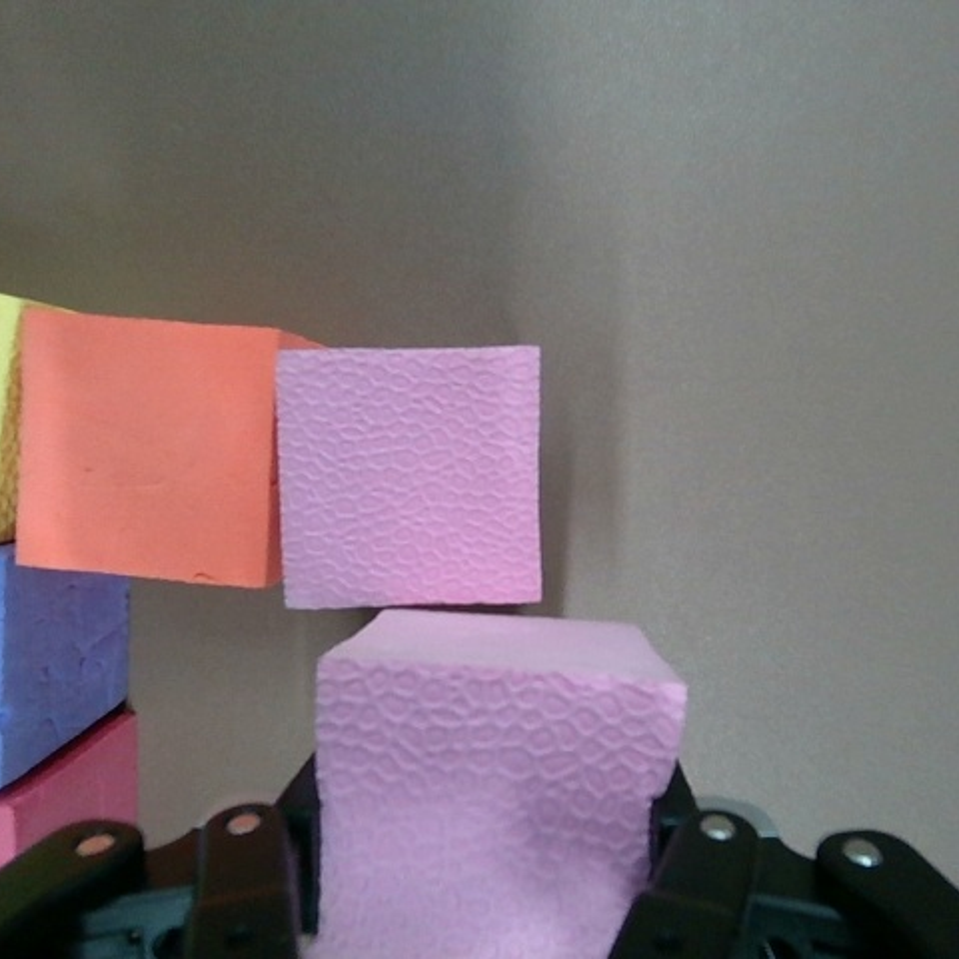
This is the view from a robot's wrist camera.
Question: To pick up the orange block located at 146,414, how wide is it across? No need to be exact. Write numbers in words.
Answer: Six centimetres.

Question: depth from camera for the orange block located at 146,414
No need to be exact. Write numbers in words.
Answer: Seventeen centimetres.

